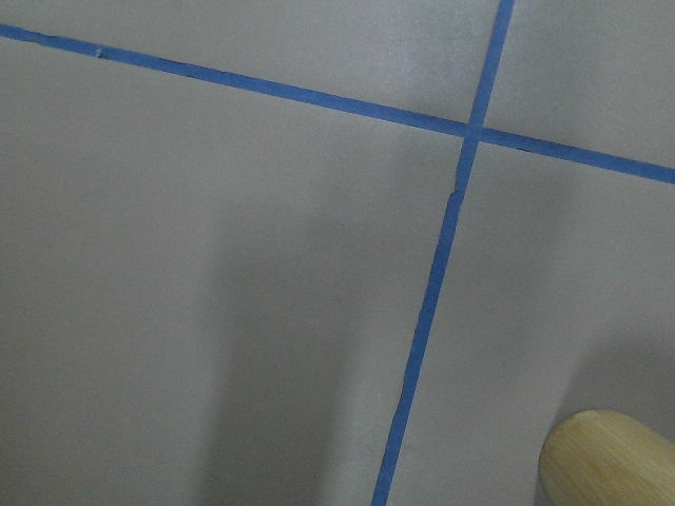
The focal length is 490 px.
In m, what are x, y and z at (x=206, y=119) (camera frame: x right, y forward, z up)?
(-0.098, 0.360, 0.097)

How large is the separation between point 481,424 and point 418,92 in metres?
0.24

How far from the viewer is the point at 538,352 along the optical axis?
0.33 meters

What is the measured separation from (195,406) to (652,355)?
12.50 inches

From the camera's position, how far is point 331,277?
347 mm

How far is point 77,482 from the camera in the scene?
1.178ft

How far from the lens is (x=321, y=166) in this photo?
35.1cm

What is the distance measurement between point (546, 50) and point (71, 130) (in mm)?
352

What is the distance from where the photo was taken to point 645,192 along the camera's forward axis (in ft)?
1.08

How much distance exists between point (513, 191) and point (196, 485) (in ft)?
1.01

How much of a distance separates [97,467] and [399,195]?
297 mm

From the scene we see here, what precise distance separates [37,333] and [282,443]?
0.662 feet

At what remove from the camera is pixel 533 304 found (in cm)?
33.4

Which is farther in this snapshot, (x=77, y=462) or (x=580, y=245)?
(x=77, y=462)

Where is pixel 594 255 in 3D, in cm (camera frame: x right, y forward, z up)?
(17.3, 33.1, -0.3)

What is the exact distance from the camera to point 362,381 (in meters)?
0.34

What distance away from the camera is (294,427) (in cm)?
34.6

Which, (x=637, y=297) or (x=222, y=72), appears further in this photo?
(x=222, y=72)

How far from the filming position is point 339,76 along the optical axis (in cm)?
35.2

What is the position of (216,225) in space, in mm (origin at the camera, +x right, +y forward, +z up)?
(-89, 356, 19)
